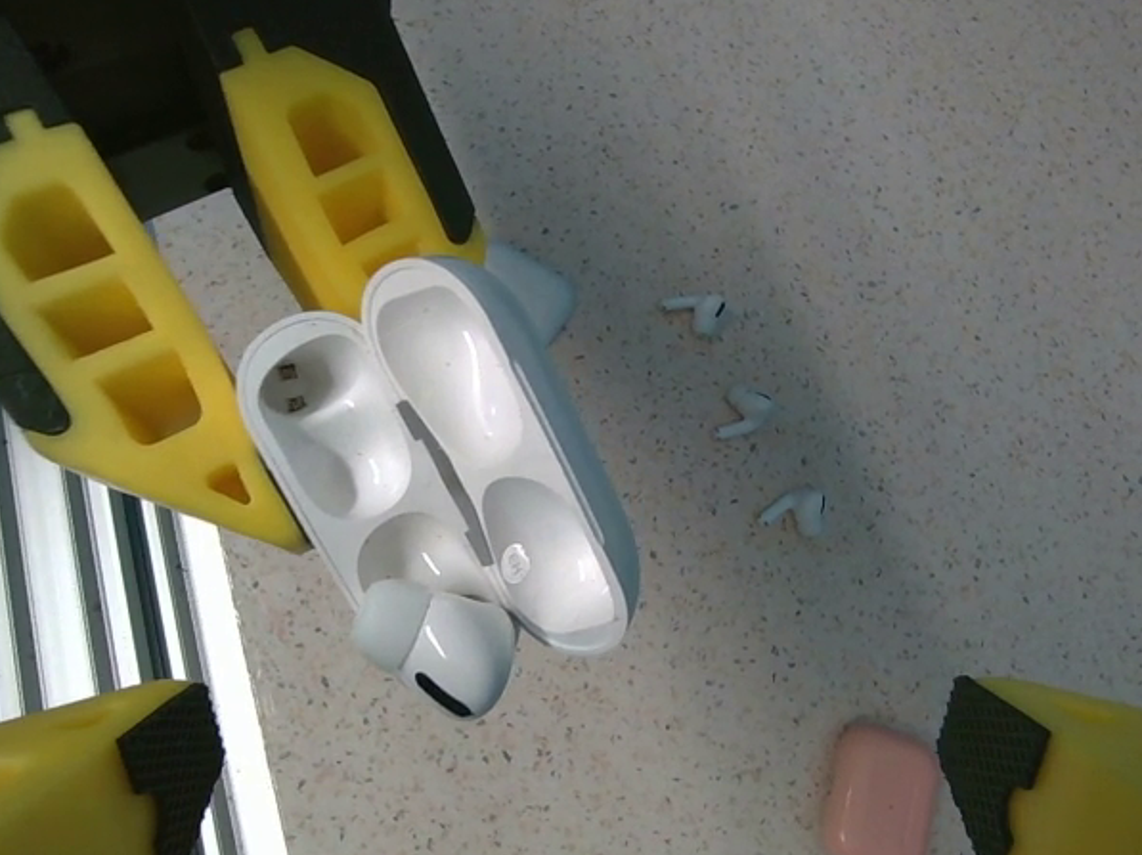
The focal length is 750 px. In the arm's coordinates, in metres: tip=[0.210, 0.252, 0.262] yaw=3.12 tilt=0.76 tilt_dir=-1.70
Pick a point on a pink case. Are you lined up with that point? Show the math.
Pink case: at (880, 800)
Going straight down, the gripper lands at: (518, 684)
Error right in the picture ≈ 0.152 m
Error up in the picture ≈ -0.049 m
Picture right, in the arm's axes = (cos(yaw), sin(yaw)) = (cos(3.12), sin(3.12)) = (-1.000, 0.022)
Picture up, in the arm's axes = (-sin(yaw), cos(yaw)) = (-0.022, -1.000)
Move = error right × picture right + error up × picture up = 0.152 × (-1.000, 0.022) + (-0.049) × (-0.022, -1.000) = (-0.151, 0.052) m
Goal = tip + move = (0.210, 0.252) + (-0.151, 0.052) = (0.059, 0.304) m
Distance to move = √((-0.151)² + 0.052²) = 0.160 m
Lined up (within 0.02 m)? 0.160 ≥ 0.02, so no
